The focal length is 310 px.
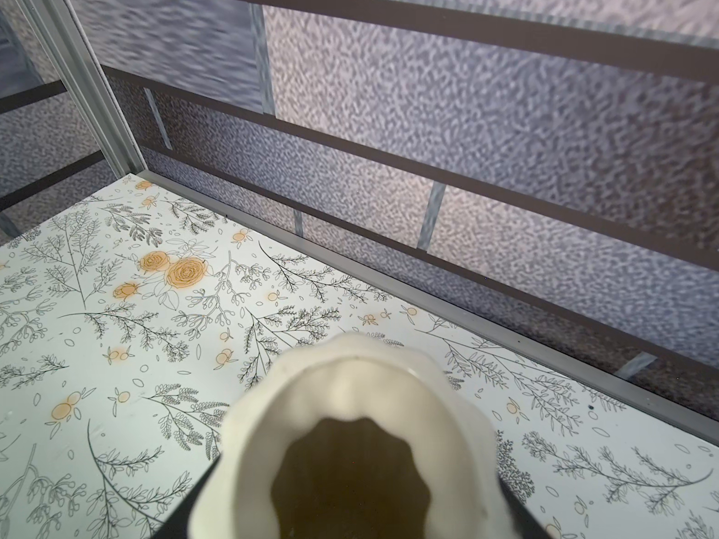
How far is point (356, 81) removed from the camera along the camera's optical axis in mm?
249

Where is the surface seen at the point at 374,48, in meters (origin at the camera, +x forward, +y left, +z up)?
(0.229, -0.010, 0.152)

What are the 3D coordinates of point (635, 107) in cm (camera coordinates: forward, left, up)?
(18.7, -15.9, 8.8)

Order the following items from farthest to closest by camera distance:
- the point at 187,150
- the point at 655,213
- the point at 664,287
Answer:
the point at 187,150, the point at 664,287, the point at 655,213

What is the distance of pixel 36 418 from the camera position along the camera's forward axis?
0.705 ft

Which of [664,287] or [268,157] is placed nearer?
[664,287]

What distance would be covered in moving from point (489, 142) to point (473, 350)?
16.2cm

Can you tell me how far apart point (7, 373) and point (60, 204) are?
262mm

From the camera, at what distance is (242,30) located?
266 mm

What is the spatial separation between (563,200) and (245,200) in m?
0.350

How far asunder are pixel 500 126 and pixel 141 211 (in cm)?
39.6

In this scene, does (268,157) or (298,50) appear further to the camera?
(268,157)

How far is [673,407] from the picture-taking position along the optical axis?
0.278 meters

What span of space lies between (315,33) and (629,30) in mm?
198

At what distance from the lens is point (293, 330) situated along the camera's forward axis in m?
0.278

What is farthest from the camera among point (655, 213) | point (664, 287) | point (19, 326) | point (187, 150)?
point (187, 150)

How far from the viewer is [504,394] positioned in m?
0.256

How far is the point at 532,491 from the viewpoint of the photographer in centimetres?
21.4

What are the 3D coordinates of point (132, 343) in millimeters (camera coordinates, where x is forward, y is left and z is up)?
(258, 197, -60)

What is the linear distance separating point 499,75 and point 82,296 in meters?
0.391

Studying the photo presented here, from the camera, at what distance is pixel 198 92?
330 mm

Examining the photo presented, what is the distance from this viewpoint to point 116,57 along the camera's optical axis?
35.5 cm

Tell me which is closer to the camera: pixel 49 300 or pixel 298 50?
pixel 298 50
